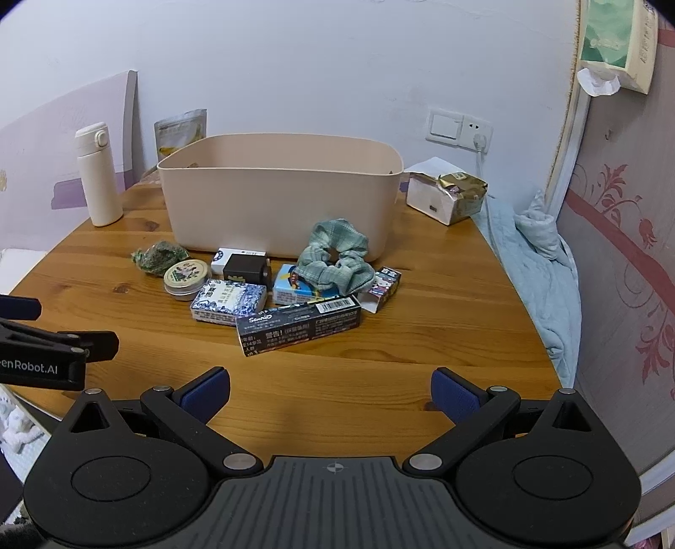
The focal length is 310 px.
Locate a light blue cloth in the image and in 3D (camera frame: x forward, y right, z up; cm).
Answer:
(536,270), at (55.2, 40.9, 5.4)

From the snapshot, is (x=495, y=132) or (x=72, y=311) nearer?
(x=72, y=311)

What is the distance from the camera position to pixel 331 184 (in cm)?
29.7

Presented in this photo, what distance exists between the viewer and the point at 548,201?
0.732 meters

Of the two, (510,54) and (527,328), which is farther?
(510,54)

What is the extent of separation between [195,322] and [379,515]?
0.921 feet

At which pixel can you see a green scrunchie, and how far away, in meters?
[336,257], 0.322 meters

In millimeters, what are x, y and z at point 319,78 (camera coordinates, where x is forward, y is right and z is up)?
(612, -41, 513)

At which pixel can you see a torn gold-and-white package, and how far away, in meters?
(447, 196), 0.473 meters

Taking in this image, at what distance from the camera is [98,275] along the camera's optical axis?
32.7 centimetres

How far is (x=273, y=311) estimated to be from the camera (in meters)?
0.271

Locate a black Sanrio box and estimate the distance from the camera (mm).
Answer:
[300, 327], 267 mm

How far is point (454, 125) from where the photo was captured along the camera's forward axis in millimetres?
658

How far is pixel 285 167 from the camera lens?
47.8cm

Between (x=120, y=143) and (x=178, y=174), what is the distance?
581 mm

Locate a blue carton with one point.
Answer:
(291,289)

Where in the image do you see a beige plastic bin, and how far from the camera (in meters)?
(279,202), 0.313 meters

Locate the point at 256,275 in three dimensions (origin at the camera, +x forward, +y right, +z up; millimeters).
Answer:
(303, -79, 21)

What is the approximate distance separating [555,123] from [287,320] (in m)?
0.875

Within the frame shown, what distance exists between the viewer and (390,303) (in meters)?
0.327

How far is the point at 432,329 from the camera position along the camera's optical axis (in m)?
0.301

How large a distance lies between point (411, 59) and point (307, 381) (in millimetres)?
728

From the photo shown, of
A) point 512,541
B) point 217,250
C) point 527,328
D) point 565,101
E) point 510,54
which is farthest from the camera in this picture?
point 565,101
